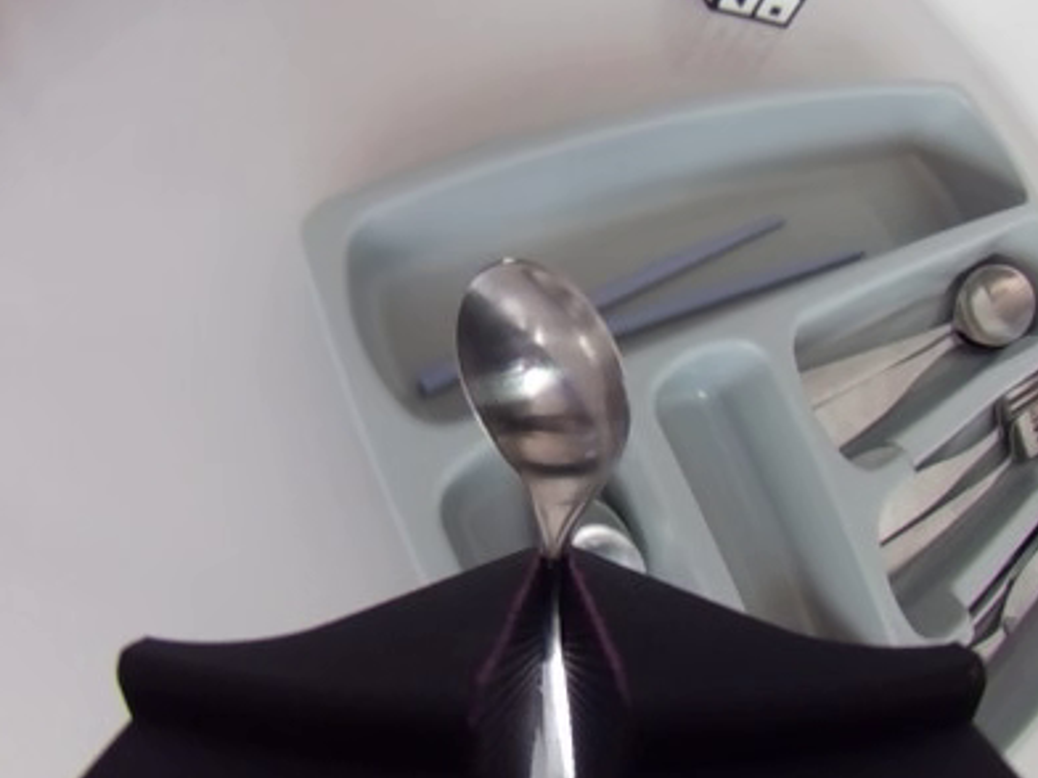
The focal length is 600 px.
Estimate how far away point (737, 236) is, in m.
0.244
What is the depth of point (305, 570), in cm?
17.3
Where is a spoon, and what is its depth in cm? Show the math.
Pixel: (536, 342)
Edge pixels: (492, 269), (599, 491)
Span in the image = sqrt((599 - 492)^2 + (491 - 269)^2) = 246 px
Actual span ≈ 4.0 cm
Distance from the camera = focal length * actual span / span in the image = 600 * 4.0 / 246 = 9.8 cm
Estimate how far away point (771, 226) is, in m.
0.253
